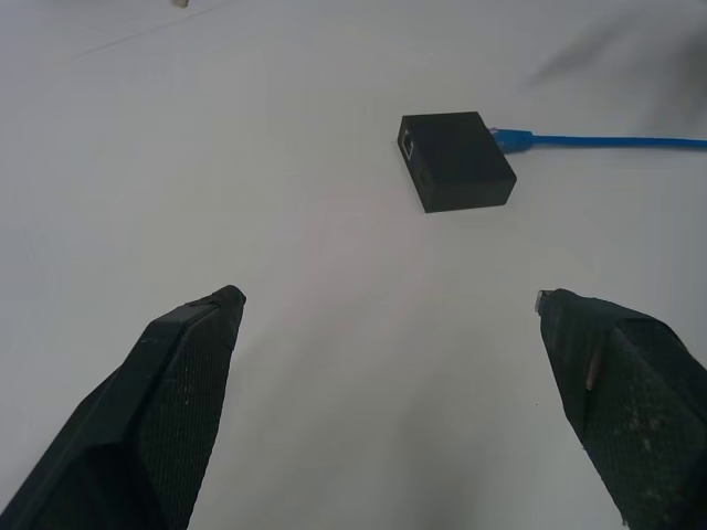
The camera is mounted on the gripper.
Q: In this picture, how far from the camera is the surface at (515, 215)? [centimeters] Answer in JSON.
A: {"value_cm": 22.5}
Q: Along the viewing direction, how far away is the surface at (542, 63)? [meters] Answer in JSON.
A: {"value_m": 0.313}
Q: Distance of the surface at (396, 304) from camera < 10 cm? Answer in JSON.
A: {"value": false}
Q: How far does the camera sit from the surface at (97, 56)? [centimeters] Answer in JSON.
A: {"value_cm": 28.4}
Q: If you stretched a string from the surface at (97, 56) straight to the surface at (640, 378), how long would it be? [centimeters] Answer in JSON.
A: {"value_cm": 34.3}
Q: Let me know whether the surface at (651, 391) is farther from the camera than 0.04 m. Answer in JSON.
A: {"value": true}
